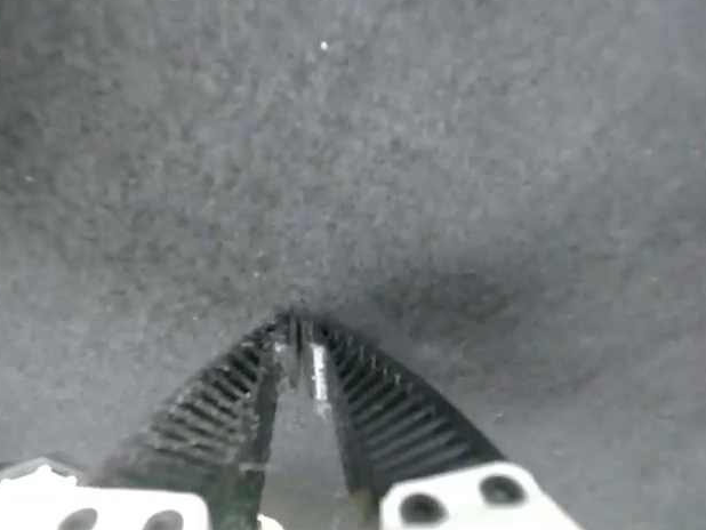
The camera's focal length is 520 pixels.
1. Next: point 55,323 or point 470,468, which is closer to the camera?
Point 470,468
2. Could you estimate how far point 24,179 is from the camera? Report lengths in cm.
10.1cm
3. Find the distance between point 604,296 and the camera. Report lengths in cm.
10.7cm
4. Compute the depth of point 632,347 in camera coordinates. Report lengths in cm.
11.4cm
5. So how far away from us is point 142,163 in this picture? Report lengths in cm.
9.8cm
6. how far point 470,468 from point 24,179
Report lengths in cm.
9.8cm
7. How much is the distance from point 55,323 to point 203,451? Report lengths in cm.
5.9cm
8. Depth estimate for point 203,451, please. Report lengths in cm.
8.7cm
